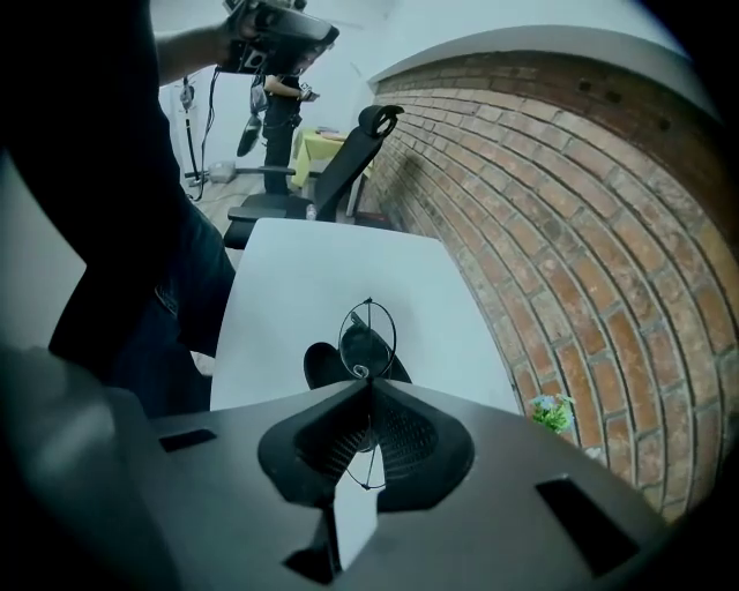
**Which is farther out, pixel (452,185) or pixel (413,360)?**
Pixel (452,185)

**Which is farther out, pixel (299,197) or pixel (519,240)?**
Pixel (299,197)

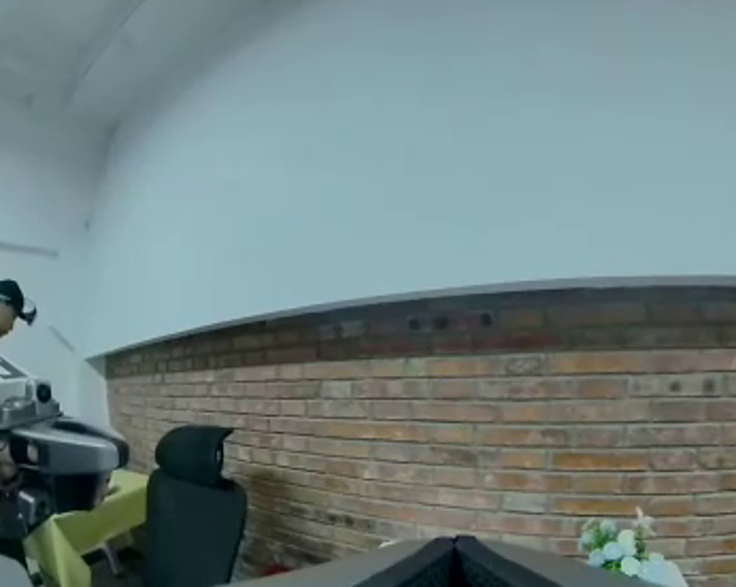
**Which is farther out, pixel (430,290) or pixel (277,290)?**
Pixel (277,290)

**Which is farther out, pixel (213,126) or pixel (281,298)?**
Pixel (213,126)

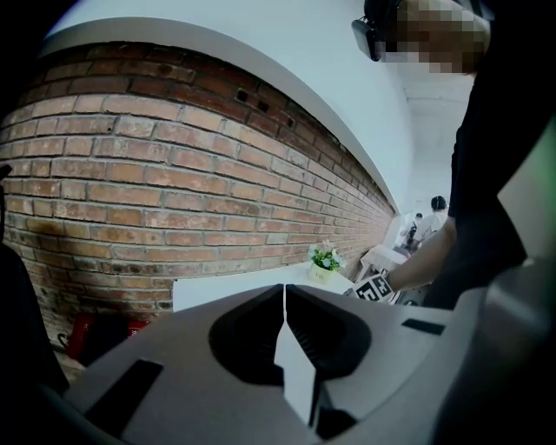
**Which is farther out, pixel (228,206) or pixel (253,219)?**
Pixel (253,219)

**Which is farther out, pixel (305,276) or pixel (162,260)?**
Pixel (305,276)

